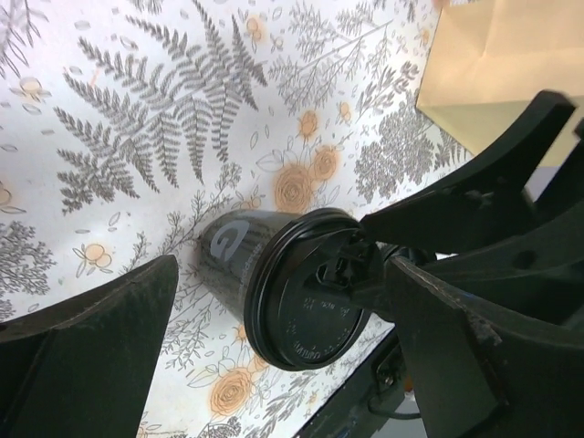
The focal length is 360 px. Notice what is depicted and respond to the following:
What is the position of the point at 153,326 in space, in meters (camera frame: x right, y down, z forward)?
(-0.046, 0.036, 0.125)

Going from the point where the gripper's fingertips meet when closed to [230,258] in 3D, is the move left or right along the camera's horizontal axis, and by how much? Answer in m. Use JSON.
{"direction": "left", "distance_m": 0.029}

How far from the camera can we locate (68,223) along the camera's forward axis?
0.19 m

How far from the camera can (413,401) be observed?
0.53 m

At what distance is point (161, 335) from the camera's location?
132 mm

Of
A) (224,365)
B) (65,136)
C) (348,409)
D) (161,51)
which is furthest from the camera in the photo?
(348,409)

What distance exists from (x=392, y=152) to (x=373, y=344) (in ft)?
0.73

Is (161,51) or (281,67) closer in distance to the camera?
(161,51)

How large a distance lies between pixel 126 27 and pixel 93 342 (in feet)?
0.58

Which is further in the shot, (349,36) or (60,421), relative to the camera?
(349,36)

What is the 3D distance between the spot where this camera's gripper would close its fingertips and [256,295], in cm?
2.6

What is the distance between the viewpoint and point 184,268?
0.802 ft

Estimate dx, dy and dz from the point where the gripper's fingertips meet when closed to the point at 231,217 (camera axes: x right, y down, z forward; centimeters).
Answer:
(-3.4, -2.1, 9.1)

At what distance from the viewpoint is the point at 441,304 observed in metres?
0.10

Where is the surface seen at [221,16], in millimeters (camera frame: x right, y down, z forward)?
(-40, -131, 226)

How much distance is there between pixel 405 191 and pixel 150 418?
32.7cm

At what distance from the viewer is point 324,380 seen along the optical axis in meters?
0.37

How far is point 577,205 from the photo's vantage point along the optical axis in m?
0.13

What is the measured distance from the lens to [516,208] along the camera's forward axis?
0.19 meters

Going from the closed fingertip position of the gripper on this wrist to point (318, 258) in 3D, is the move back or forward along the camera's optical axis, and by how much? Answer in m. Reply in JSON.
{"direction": "forward", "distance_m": 0.024}

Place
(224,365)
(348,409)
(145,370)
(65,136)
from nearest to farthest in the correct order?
1. (145,370)
2. (65,136)
3. (224,365)
4. (348,409)

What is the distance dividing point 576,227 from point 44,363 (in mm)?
160

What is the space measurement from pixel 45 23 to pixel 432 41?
0.36 meters

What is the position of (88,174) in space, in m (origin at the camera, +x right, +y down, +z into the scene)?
(-0.108, -0.026, 0.195)

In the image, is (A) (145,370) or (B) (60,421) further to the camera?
(A) (145,370)

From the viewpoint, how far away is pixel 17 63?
6.57 inches

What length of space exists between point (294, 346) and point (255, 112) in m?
0.16
